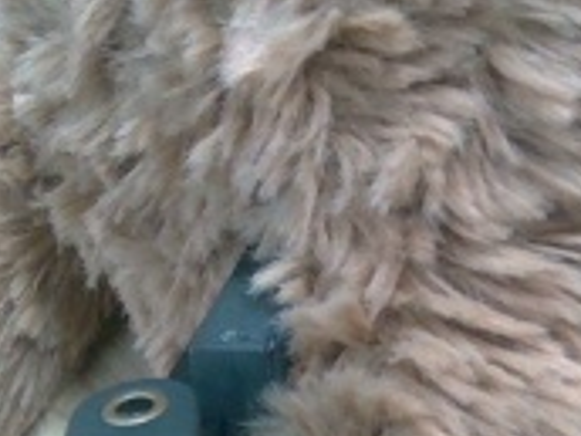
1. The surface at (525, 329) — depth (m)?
0.068 m
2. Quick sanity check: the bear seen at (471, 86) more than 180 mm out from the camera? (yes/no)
No
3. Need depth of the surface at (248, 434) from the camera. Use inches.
2.9 in
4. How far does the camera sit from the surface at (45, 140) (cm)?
11.4 cm
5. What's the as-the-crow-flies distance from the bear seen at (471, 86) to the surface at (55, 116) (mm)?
60 mm
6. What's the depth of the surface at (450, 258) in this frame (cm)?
7.2 cm
